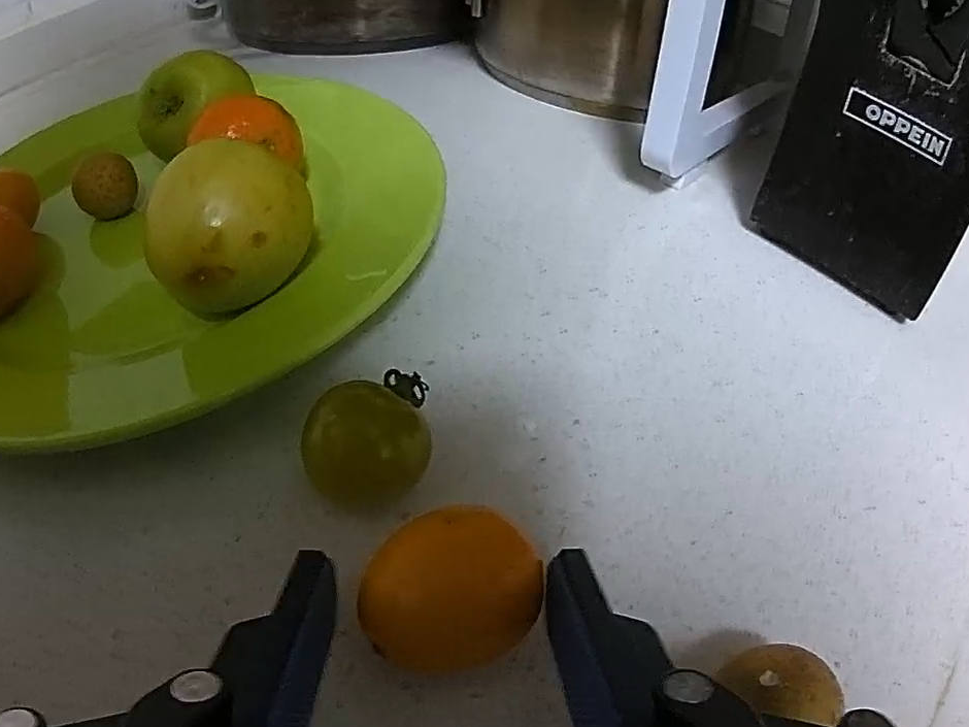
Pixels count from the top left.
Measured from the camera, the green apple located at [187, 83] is twenty-one centimetres away.
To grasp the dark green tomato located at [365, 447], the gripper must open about three centimetres.
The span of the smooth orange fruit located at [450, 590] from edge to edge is three centimetres.
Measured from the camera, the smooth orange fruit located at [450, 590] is ten centimetres away.
